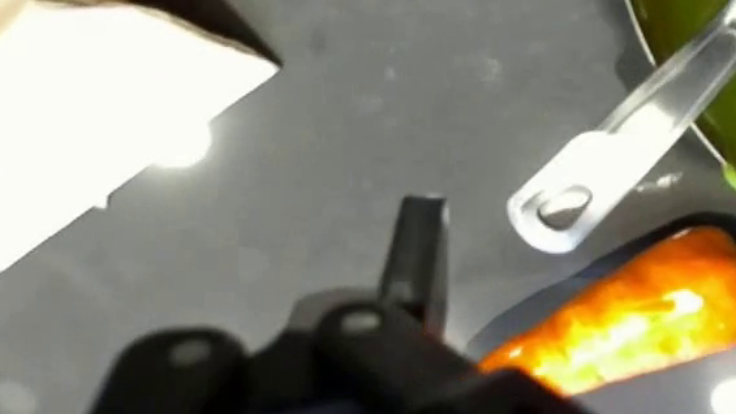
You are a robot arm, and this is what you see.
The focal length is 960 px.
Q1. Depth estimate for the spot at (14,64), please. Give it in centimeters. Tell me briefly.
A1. Somewhere near 29.5 centimeters.

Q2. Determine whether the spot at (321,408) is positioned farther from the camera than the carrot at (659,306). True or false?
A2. false

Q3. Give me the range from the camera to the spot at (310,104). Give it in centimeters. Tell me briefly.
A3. Close to 33.5 centimeters.

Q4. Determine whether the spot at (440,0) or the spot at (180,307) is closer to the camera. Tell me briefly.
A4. the spot at (440,0)

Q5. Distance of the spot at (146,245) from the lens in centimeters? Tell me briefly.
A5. Roughly 38.8 centimeters from the viewpoint.

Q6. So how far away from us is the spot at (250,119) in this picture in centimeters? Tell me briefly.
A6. Around 34.4 centimeters.

